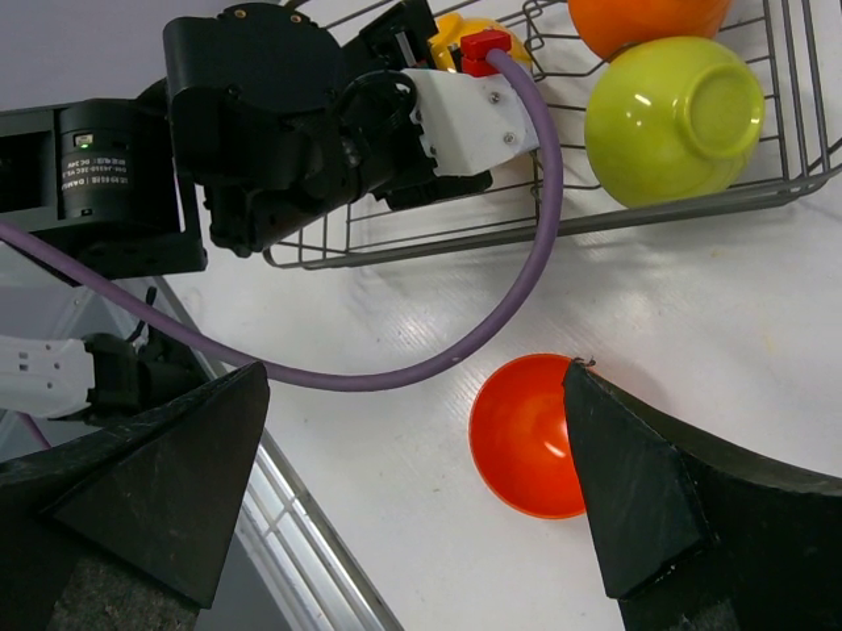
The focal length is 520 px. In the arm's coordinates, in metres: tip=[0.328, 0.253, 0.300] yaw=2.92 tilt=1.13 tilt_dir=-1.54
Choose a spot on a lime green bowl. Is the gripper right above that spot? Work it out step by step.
Lime green bowl: pixel (676, 111)
Going straight down, the gripper lands at: (604, 399)
Gap right in the picture ≈ 0.072 m
Gap up in the picture ≈ 0.154 m
Picture right, in the arm's axes = (cos(yaw), sin(yaw)) = (cos(2.92), sin(2.92)) = (-0.976, 0.220)
Picture up, in the arm's axes = (-sin(yaw), cos(yaw)) = (-0.220, -0.976)
Move = gap right × picture right + gap up × picture up = 0.072 × (-0.976, 0.220) + 0.154 × (-0.220, -0.976) = (-0.104, -0.134) m
New position = tip + move = (0.328, 0.253) + (-0.104, -0.134) = (0.224, 0.119) m
Length of the move = √((-0.104)² + (-0.134)²) = 0.170 m
Lined up (within 0.02 m)? 0.170 ≥ 0.02, so no
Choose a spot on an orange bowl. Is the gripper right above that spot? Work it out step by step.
Orange bowl: pixel (519, 441)
Going straight down, the gripper lands at: (604, 399)
Gap right in the picture ≈ -0.061 m
Gap up in the picture ≈ -0.031 m
Picture right, in the arm's axes = (cos(yaw), sin(yaw)) = (cos(2.92), sin(2.92)) = (-0.976, 0.220)
Picture up, in the arm's axes = (-sin(yaw), cos(yaw)) = (-0.220, -0.976)
Move = gap right × picture right + gap up × picture up = -0.061 × (-0.976, 0.220) + (-0.031) × (-0.220, -0.976) = (0.066, 0.017) m
New position = tip + move = (0.328, 0.253) + (0.066, 0.017) = (0.394, 0.270) m
Length of the move = √(0.066² + 0.017²) = 0.068 m
Lined up (within 0.02 m)? 0.068 ≥ 0.02, so no
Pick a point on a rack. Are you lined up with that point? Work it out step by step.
Rack: pixel (776, 36)
Going straight down, the gripper lands at: (604, 399)
Gap right in the picture ≈ 0.138 m
Gap up in the picture ≈ 0.253 m
Picture right, in the arm's axes = (cos(yaw), sin(yaw)) = (cos(2.92), sin(2.92)) = (-0.976, 0.220)
Picture up, in the arm's axes = (-sin(yaw), cos(yaw)) = (-0.220, -0.976)
Move = gap right × picture right + gap up × picture up = 0.138 × (-0.976, 0.220) + 0.253 × (-0.220, -0.976) = (-0.190, -0.217) m
New position = tip + move = (0.328, 0.253) + (-0.190, -0.217) = (0.138, 0.036) m
Length of the move = √((-0.190)² + (-0.217)²) = 0.288 m
Lined up (within 0.02 m)? 0.288 ≥ 0.02, so no
